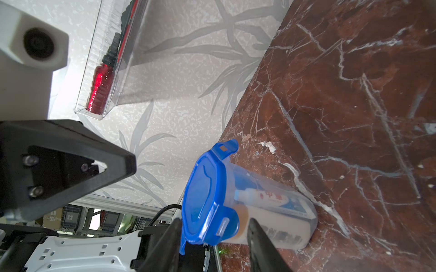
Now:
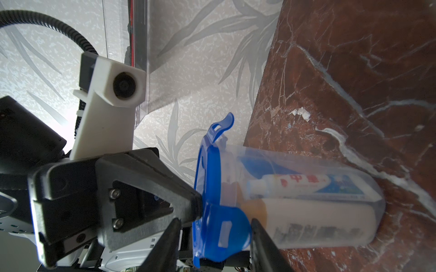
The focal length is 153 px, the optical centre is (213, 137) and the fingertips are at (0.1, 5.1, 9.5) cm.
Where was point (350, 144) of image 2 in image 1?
[301, 178]
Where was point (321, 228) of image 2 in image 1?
[279, 232]
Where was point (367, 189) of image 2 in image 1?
[309, 211]
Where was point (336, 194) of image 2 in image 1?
[291, 210]
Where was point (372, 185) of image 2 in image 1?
[312, 209]
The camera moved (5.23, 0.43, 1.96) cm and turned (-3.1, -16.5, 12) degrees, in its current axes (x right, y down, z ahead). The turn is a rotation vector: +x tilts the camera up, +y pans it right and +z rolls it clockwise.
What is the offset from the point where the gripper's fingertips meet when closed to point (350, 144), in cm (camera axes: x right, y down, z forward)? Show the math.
Match in image 1: (301, 178)
Lens distortion: small
Without the rotation = (301, 178) rotated by (3.1, 16.5, -12) degrees = (380, 150)
Parallax in x = 380 − 350 = 30 px
Pixels from centre = 380 − 213 = 167 px
Depth = (focal length × move right − pixels from centre × move ahead) ÷ parallax = (153 × 5.23 − 167 × 1.96) ÷ 30 = (800.19 − 327.32) ÷ 30 = 472.87 ÷ 30 = 15.8 cm
Right of the camera ≈ 14.3 cm
Down from the camera ≈ 0.7 cm
From the fingertips = (right, down, depth) − fingertips = (14.3, 0.7, 15.8) − (0.1, 5.1, 9.5) = (14.2, -4.4, 6.3) cm
Would closing now pinch that exact spot? no
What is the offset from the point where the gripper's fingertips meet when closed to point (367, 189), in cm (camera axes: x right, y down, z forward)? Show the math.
Match in image 1: (309, 211)
Lens distortion: small
Without the rotation = (309, 211) rotated by (3.1, 16.5, -12) degrees = (401, 189)
Parallax in x = 401 − 367 = 34 px
Pixels from centre = 401 − 213 = 188 px
Depth = (focal length × move right − pixels from centre × move ahead) ÷ parallax = (153 × 5.23 − 188 × 1.96) ÷ 34 = (800.19 − 368.48) ÷ 34 = 431.71 ÷ 34 = 12.7 cm
Right of the camera ≈ 12.9 cm
Down from the camera ≈ 4.1 cm
From the fingertips = (right, down, depth) − fingertips = (12.9, 4.1, 12.7) − (0.1, 5.1, 9.5) = (12.8, -1.0, 3.2) cm
Would closing now pinch that exact spot? no
